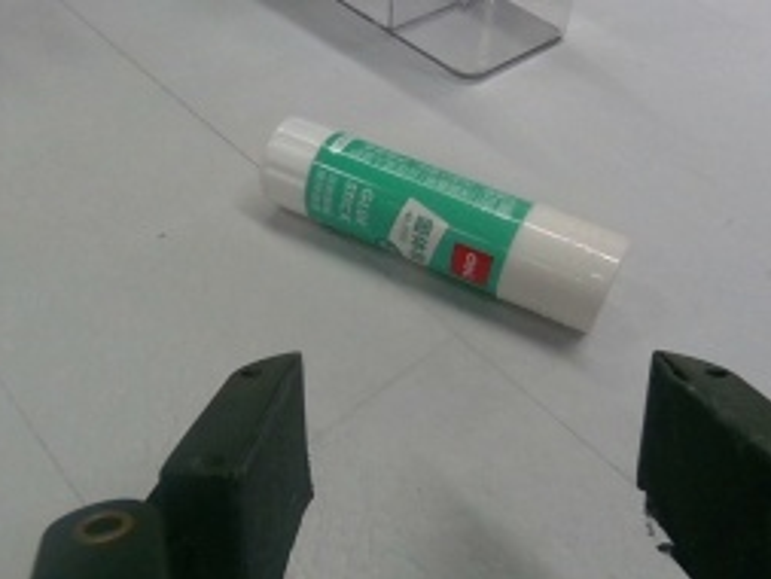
is the green-and-white glue stick @ [443, 227] over 0.013 metres wide
Return a boolean.
True

What's the span of the green-and-white glue stick @ [443, 227] along its longest direction?
0.097 metres

